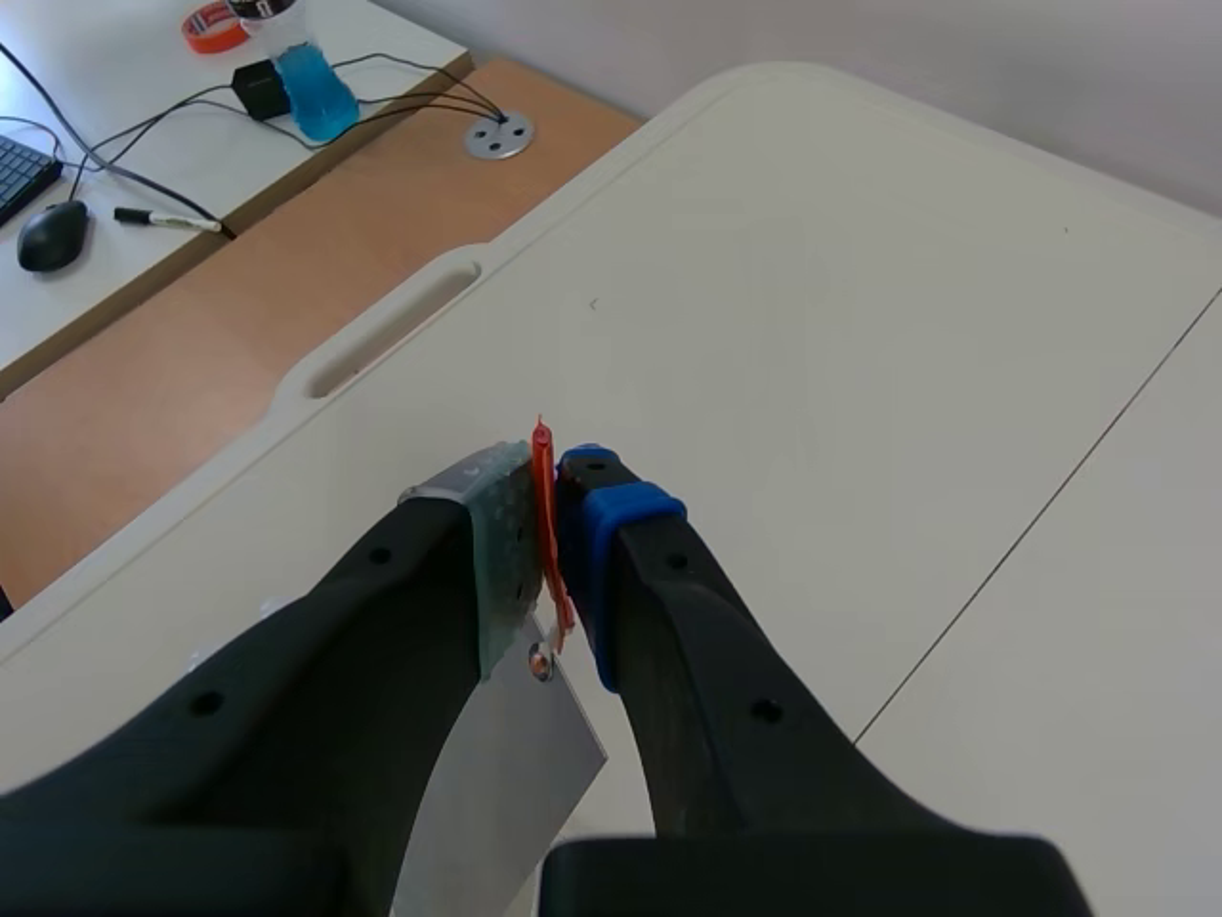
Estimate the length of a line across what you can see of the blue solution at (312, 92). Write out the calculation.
Physical size ~ 6.2 cm
Edge pixels: (290, 108), (337, 75)
Apparent size = sqrt((337 - 290)**2 + (108 - 75)**2) = 57 px
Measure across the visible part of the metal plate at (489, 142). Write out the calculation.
Physical size ~ 7.3 cm
Edge pixels: (467, 146), (533, 127)
Apparent size = sqrt((533 - 467)**2 + (146 - 127)**2) = 69 px
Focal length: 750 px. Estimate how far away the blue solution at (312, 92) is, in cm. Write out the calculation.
Depth = focal length * physical size / apparent size = 750 * 6.2 / 57 = 81.6 cm
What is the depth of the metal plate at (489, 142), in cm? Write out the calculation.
Depth = focal length * physical size / apparent size = 750 * 7.3 / 69 = 79.3 cm
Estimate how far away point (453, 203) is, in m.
0.747
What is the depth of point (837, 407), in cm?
30.4
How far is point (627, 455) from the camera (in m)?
0.308
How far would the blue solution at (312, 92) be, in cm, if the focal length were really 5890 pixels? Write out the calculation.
Depth = focal length * physical size / apparent size = 5890 * 6.2 / 57 = 640.7 cm
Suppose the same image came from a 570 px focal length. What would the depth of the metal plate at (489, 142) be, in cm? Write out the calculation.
Depth = focal length * physical size / apparent size = 570 * 7.3 / 69 = 60.3 cm
